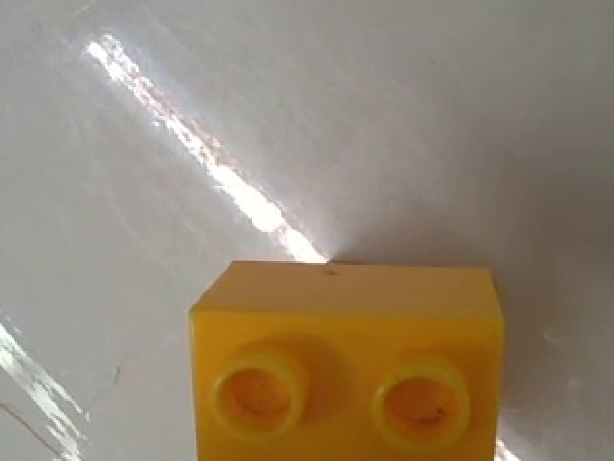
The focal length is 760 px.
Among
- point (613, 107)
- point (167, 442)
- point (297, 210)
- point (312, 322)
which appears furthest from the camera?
point (167, 442)

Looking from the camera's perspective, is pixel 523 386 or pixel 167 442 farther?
pixel 167 442

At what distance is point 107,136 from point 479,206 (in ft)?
0.237

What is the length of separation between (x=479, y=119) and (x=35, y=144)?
8.8 cm

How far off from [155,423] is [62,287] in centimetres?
3.5

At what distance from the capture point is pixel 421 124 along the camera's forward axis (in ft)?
0.420

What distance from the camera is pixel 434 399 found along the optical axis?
74 mm

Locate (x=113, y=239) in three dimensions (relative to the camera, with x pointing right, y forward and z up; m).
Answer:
(-0.039, 0.155, -0.002)

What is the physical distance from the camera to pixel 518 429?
0.443ft

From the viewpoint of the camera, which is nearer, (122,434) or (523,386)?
(523,386)

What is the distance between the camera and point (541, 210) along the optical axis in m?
0.124

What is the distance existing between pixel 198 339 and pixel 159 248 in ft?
0.256

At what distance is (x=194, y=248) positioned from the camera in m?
0.149

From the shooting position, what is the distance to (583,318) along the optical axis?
0.414 feet

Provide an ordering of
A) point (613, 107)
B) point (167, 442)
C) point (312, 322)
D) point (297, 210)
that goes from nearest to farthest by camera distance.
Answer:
point (312, 322)
point (613, 107)
point (297, 210)
point (167, 442)

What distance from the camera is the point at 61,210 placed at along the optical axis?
0.158 meters

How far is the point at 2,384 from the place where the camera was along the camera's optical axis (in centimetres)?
17.6

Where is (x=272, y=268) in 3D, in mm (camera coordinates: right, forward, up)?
(-4, 93, -5)

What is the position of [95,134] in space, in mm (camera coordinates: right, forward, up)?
(-41, 150, 18)

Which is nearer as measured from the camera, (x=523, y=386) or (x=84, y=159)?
(x=523, y=386)

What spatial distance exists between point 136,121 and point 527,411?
0.296 feet

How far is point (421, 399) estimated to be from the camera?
74 millimetres
